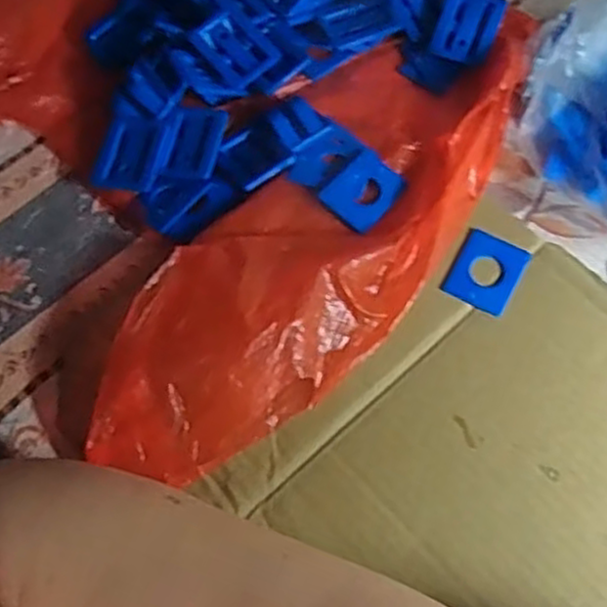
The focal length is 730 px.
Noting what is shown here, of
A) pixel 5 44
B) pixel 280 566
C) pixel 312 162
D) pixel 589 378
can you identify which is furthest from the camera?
pixel 5 44

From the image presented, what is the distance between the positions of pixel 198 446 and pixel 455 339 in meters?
0.14

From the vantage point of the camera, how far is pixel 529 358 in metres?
0.35

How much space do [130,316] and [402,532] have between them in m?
0.16

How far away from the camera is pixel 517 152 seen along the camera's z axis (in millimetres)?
413

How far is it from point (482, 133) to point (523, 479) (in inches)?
7.48

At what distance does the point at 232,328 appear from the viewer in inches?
13.47

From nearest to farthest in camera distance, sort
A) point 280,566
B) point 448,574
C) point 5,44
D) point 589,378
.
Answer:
point 280,566
point 448,574
point 589,378
point 5,44

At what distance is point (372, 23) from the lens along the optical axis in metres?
0.46

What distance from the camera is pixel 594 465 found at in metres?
0.33

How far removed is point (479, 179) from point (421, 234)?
0.05 meters

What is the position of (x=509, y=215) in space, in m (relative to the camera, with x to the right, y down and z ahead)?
(0.113, -0.048, 0.396)

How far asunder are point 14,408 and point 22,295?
6.4 centimetres

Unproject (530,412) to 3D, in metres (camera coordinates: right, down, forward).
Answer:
(0.108, 0.052, 0.342)

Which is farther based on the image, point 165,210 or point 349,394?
point 165,210

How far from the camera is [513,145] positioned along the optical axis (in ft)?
1.36

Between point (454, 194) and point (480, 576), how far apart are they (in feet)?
0.62

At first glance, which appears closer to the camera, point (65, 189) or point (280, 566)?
point (280, 566)

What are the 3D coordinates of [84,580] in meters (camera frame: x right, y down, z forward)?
(-0.077, 0.098, 0.261)

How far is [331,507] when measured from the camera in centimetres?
33.1

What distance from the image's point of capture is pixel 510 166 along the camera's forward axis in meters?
0.41

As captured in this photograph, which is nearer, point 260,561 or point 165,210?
point 260,561

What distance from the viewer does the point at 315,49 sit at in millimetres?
455
